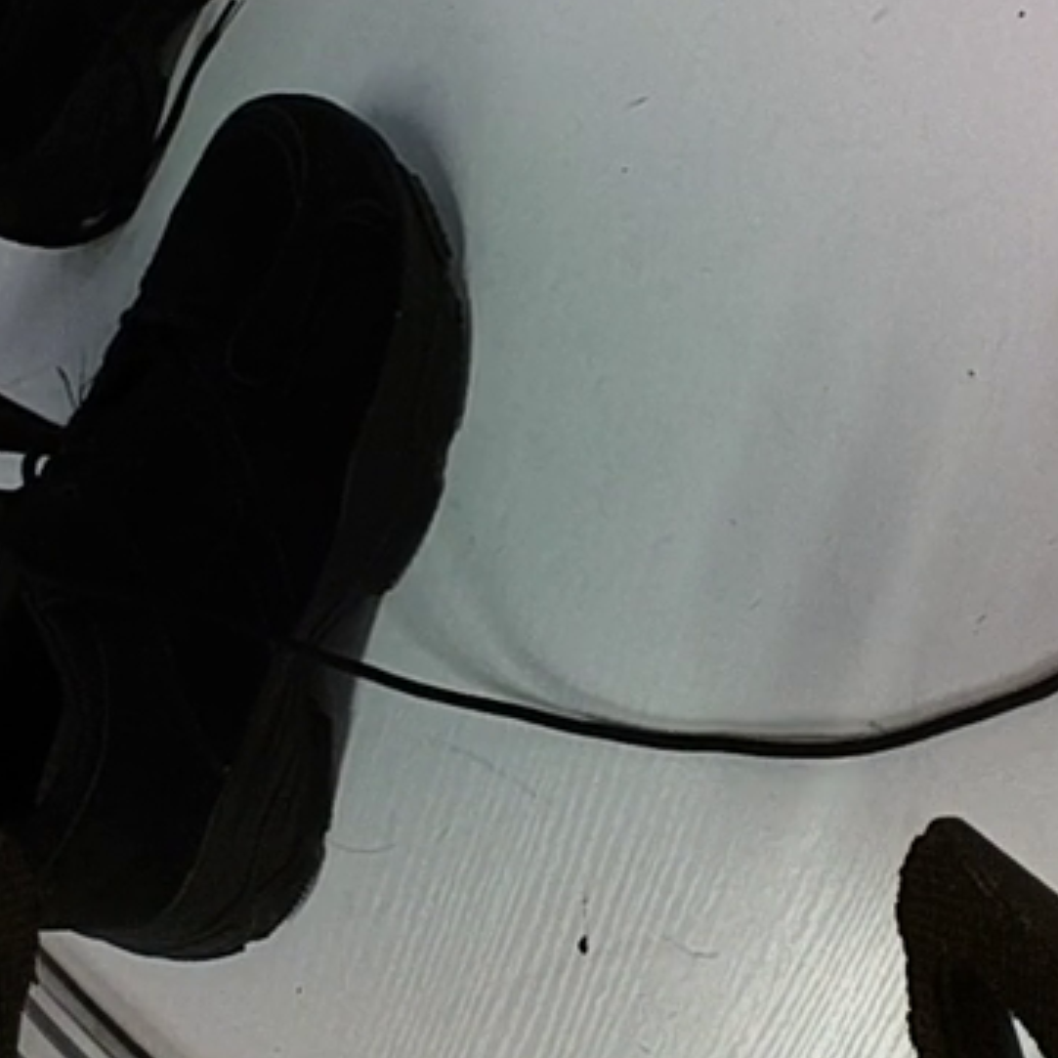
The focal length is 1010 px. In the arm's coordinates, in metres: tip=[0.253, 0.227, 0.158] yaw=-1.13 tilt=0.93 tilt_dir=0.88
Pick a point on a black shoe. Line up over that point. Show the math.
Black shoe: pixel (30, 104)
Where the gripper would land: (812, 782)
Error right in the image: about -0.269 m
Error up in the image: about 0.261 m
Image right, in the arm's axes = (cos(yaw), sin(yaw)) = (cos(-1.13), sin(-1.13)) = (0.427, -0.904)
Image up, in the arm's axes = (-sin(yaw), cos(yaw)) = (0.904, 0.427)
Move = error right * image right + error up * image up = -0.269 * (0.427, -0.904) + 0.261 * (0.904, 0.427) = (0.121, 0.355) m
Goal = tip + move = (0.253, 0.227) + (0.121, 0.355) = (0.374, 0.582) m
Length of the move = sqrt(0.121^2 + 0.355^2) = 0.375 m
Lined up to begin with (within 0.02 m)? 0.375 >= 0.02, so no
